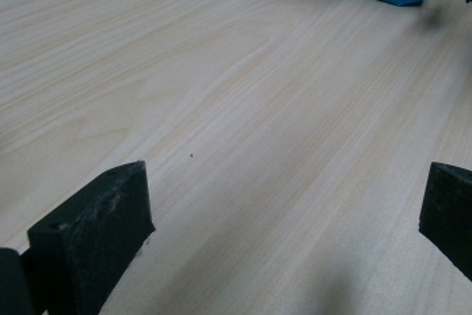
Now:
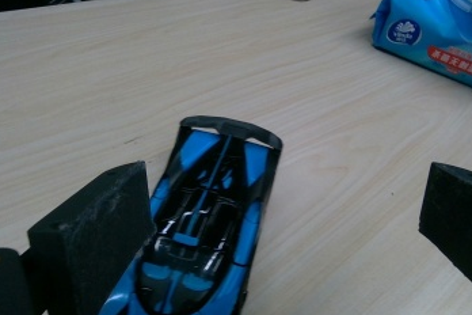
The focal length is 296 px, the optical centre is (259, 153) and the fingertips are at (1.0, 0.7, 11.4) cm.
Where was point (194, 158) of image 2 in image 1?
out of view
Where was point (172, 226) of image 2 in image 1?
out of view
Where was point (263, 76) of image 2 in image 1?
[21, 11]
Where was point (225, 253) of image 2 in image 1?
out of view
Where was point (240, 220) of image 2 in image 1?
out of view
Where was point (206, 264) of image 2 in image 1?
out of view
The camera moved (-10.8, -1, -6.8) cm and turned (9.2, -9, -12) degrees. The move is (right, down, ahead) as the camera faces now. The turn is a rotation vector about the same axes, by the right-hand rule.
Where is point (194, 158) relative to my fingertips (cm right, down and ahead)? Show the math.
Same point in image 1: out of view, so can't triangulate
Depth ~ 16.9 cm
Right of the camera = (x - centre x) * depth / focal length = (194 - 259) * 16.9 / 296 = -3.7 cm
Down from the camera = (y - centre y) * depth / focal length = (158 - 153) * 16.9 / 296 = 0.3 cm
From the fingertips = (right, down, depth) - fingertips = (-3.7, 0.3, 16.9) - (1.0, 0.7, 11.4) = (-4.7, -0.4, 5.5) cm
Would the fingertips close on that exact spot? no
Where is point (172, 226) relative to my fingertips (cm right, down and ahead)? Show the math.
Same point in image 1: out of view, so can't triangulate
Depth ~ 14.3 cm
Right of the camera = (x - centre x) * depth / focal length = (172 - 259) * 14.3 / 296 = -4.2 cm
Down from the camera = (y - centre y) * depth / focal length = (226 - 153) * 14.3 / 296 = 3.5 cm
From the fingertips = (right, down, depth) - fingertips = (-4.2, 3.5, 14.3) - (1.0, 0.7, 11.4) = (-5.2, 2.8, 2.9) cm
Would the fingertips close on that exact spot? no
